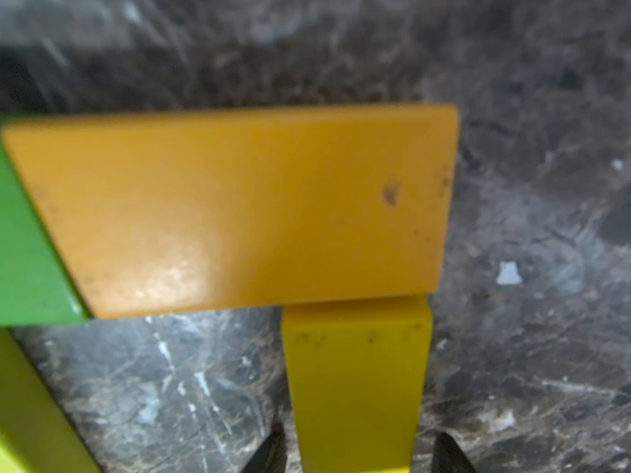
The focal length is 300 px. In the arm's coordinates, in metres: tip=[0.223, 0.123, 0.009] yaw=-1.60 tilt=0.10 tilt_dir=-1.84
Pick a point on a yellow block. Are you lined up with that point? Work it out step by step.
Yellow block: pixel (355, 346)
Where the gripper would land: (357, 444)
Error right in the image ≈ -0.002 m
Error up in the image ≈ 0.047 m
Image right, in the arm's axes = (cos(yaw), sin(yaw)) = (cos(-1.60), sin(-1.60)) = (-0.029, -1.000)
Image up, in the arm's axes = (-sin(yaw), cos(yaw)) = (1.000, -0.029)
Move = error right × image right + error up × image up = -0.002 × (-0.029, -1.000) + 0.047 × (1.000, -0.029) = (0.047, 0.001) m
Goal = tip + move = (0.223, 0.123) + (0.047, 0.001) = (0.270, 0.124) m
Distance to move = √(0.047² + 0.001²) = 0.047 m
Lined up (within 0.02 m)? 0.047 ≥ 0.02, so no
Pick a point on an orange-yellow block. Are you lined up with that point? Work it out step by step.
Orange-yellow block: pixel (235, 208)
Where the gripper would land: (357, 444)
Error right in the image ≈ -0.021 m
Error up in the image ≈ 0.075 m
Image right, in the arm's axes = (cos(yaw), sin(yaw)) = (cos(-1.60), sin(-1.60)) = (-0.029, -1.000)
Image up, in the arm's axes = (-sin(yaw), cos(yaw)) = (1.000, -0.029)
Move = error right × image right + error up × image up = -0.021 × (-0.029, -1.000) + 0.075 × (1.000, -0.029) = (0.076, 0.019) m
Goal = tip + move = (0.223, 0.123) + (0.076, 0.019) = (0.299, 0.142) m
Distance to move = √(0.076² + 0.019²) = 0.078 m
Lined up (within 0.02 m)? 0.078 ≥ 0.02, so no
